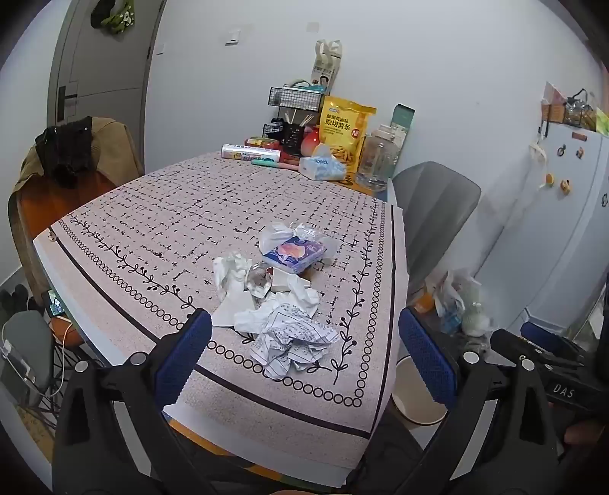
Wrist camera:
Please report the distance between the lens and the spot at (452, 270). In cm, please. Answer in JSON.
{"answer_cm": 117.7}
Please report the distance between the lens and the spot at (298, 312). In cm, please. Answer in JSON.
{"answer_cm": 23.4}
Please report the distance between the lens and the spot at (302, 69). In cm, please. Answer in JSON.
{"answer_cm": 102.3}
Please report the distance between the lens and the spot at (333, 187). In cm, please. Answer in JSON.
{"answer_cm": 71.0}
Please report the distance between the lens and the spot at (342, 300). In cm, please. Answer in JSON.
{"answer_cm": 32.7}
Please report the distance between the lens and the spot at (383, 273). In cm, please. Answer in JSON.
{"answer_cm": 40.2}
